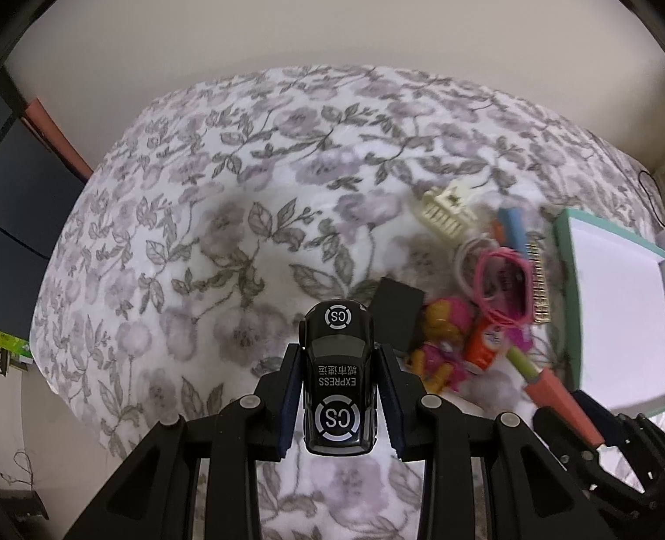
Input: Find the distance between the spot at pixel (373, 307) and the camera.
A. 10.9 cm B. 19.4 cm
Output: B
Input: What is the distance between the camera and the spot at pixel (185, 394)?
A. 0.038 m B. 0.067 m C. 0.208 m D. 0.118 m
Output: C
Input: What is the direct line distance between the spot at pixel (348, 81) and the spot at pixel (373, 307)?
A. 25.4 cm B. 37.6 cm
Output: B
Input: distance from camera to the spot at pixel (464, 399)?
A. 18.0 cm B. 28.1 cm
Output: A
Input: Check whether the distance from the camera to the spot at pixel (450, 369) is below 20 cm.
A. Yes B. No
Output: A
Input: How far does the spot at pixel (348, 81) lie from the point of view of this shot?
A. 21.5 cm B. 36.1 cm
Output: B
